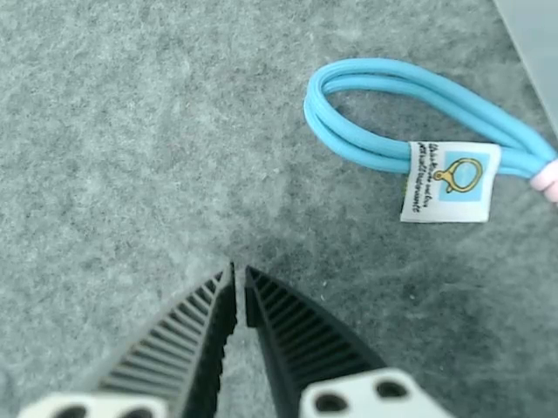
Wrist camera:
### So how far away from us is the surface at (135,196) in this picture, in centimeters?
~16.9 cm

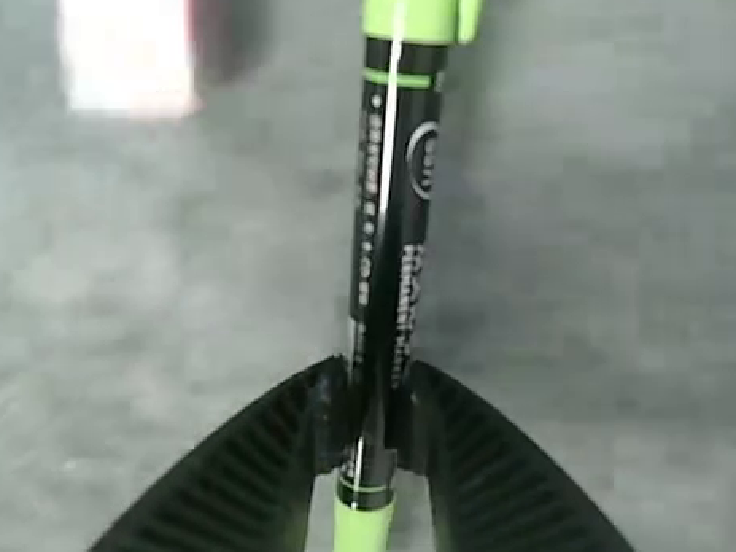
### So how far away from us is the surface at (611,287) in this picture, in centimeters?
~11.8 cm

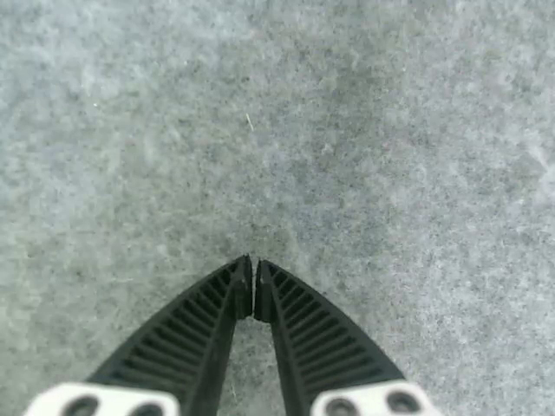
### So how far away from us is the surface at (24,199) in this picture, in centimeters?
~11.7 cm

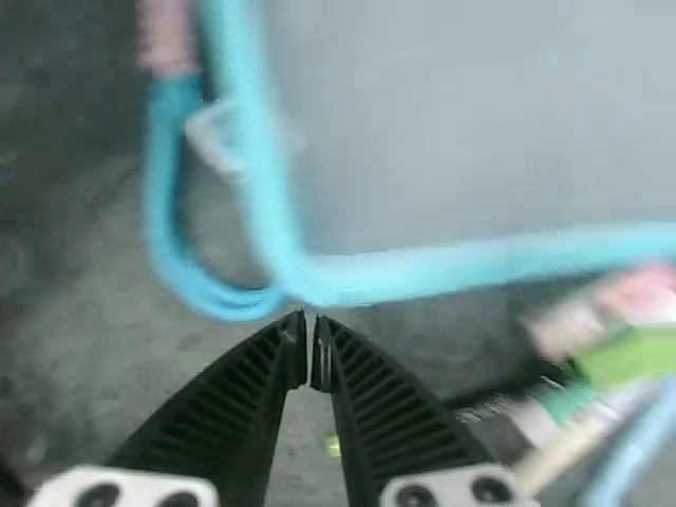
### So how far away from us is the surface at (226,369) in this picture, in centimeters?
~10.5 cm

